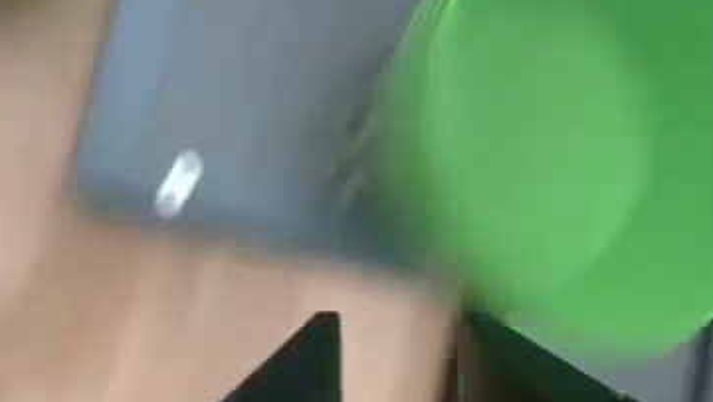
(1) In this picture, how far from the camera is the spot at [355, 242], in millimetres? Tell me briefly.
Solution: The range from the camera to the spot at [355, 242] is 249 mm.
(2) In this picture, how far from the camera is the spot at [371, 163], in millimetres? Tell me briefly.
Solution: The range from the camera to the spot at [371, 163] is 255 mm.
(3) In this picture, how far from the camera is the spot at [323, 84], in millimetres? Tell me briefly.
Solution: The range from the camera to the spot at [323, 84] is 251 mm.
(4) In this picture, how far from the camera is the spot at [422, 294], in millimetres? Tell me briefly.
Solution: The range from the camera to the spot at [422, 294] is 421 mm.
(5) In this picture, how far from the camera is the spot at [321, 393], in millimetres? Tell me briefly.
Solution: The range from the camera to the spot at [321, 393] is 74 mm.
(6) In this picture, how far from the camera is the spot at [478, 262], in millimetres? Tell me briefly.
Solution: The range from the camera to the spot at [478, 262] is 211 mm.
